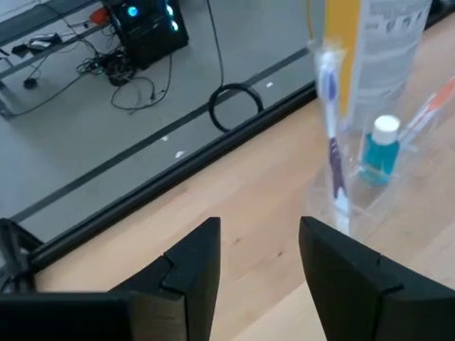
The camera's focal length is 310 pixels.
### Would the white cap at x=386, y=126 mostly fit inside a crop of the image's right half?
yes

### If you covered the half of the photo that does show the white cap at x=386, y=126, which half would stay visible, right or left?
left

